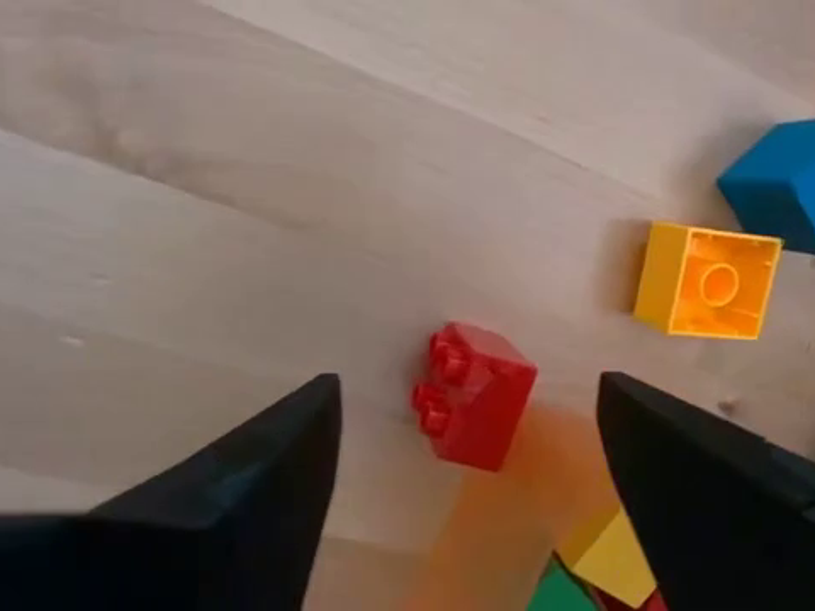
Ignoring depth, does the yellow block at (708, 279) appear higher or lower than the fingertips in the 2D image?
higher
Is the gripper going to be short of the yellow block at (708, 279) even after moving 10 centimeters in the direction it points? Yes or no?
no
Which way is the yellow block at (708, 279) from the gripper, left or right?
right
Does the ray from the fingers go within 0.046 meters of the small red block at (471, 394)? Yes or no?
yes
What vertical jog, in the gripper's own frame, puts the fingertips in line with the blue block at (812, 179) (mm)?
36 millimeters up
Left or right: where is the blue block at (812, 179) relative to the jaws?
right
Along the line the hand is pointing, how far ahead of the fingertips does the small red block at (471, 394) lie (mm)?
36 millimeters
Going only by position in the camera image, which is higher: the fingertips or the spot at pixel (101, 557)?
the fingertips
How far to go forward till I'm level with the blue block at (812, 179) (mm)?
60 millimeters
